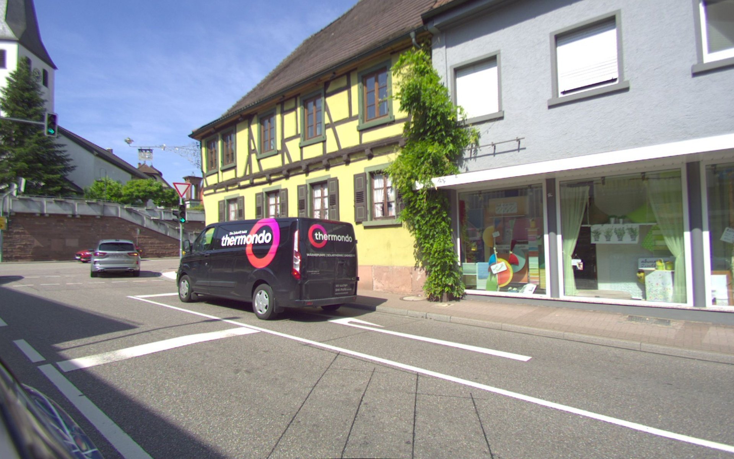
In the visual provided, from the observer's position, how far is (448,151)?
8706 mm

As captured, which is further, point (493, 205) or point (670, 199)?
point (493, 205)

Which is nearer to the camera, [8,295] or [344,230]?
[344,230]

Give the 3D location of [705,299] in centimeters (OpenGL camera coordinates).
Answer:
(576, -116, -639)

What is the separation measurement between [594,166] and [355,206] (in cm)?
615

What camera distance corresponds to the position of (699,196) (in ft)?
20.9

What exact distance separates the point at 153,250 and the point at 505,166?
133 ft

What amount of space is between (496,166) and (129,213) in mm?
38822

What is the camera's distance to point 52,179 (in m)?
36.6

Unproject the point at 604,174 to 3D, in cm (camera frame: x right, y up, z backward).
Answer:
(469, 101, -736)

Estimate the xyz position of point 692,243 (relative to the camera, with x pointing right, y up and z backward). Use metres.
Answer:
(5.69, -0.25, -6.54)

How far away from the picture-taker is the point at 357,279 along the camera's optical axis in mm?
7126

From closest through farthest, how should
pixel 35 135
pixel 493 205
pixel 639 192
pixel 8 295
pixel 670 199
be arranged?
pixel 670 199
pixel 639 192
pixel 493 205
pixel 8 295
pixel 35 135

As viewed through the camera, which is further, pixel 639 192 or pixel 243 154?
pixel 243 154

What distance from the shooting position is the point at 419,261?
985cm

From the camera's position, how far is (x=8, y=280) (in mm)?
14567

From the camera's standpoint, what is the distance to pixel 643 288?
7571 mm

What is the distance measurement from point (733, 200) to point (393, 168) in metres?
6.50

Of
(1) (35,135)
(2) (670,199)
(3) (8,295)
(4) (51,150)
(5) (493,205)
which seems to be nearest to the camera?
(2) (670,199)

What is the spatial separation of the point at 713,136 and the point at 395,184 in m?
6.53

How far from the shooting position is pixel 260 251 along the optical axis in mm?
7331

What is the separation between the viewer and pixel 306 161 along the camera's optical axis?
12.6 metres

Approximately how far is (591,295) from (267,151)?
36.9ft
